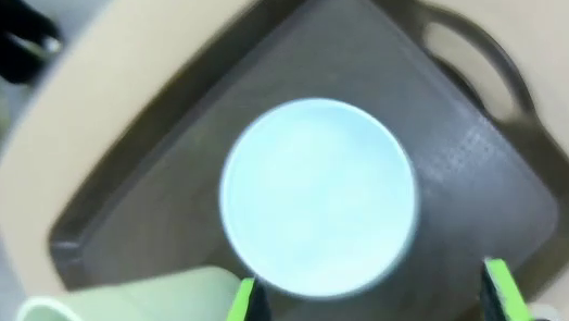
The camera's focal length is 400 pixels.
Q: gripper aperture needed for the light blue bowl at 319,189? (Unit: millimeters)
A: 114
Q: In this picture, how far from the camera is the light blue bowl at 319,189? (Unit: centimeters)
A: 21.8
